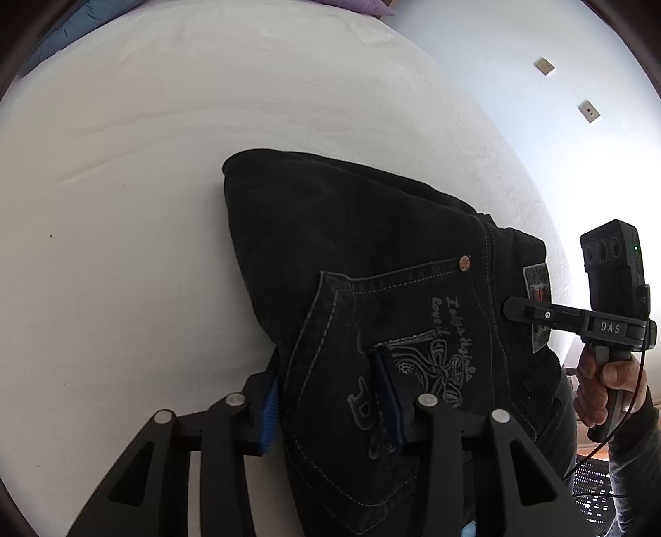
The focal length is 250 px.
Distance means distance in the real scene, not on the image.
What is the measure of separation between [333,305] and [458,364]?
0.091 m

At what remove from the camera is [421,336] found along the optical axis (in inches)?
5.23

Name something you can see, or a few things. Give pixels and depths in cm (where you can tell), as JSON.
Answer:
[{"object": "white bed", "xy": [123, 206], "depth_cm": 10.8}, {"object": "purple pillow", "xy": [364, 3]}]

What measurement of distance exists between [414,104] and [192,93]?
29.2 centimetres

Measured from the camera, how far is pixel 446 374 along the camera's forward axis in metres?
0.132

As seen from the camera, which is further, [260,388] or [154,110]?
[154,110]

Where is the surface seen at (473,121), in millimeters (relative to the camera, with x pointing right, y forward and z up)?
(267, 351, 306)

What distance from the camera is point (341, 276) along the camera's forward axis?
0.114 metres

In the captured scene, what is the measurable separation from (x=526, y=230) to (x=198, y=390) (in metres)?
0.416

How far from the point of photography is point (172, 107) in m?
0.142

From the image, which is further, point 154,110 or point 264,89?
point 264,89

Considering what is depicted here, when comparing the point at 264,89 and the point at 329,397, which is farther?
the point at 264,89

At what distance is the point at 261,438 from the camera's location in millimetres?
62

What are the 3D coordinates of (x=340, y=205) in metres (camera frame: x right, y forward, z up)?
(0.005, 0.131, 0.041)

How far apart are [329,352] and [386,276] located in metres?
0.056

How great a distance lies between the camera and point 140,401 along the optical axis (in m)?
0.085

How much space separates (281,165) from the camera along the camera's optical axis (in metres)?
0.124

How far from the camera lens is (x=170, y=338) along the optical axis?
101 millimetres
